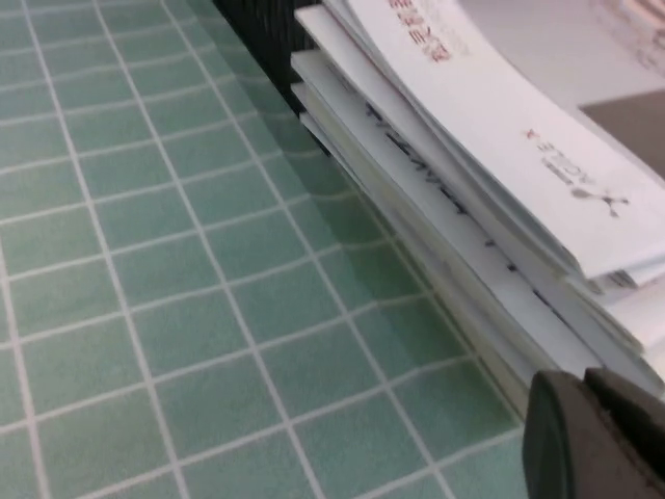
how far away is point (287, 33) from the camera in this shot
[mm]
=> 399 mm
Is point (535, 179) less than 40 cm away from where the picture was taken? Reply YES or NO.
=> YES
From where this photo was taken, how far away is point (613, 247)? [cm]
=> 20.5 cm
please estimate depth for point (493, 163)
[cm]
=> 22.8 cm
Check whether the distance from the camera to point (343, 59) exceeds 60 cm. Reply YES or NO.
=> NO
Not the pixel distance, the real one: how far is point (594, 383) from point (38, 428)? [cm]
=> 23.3 cm
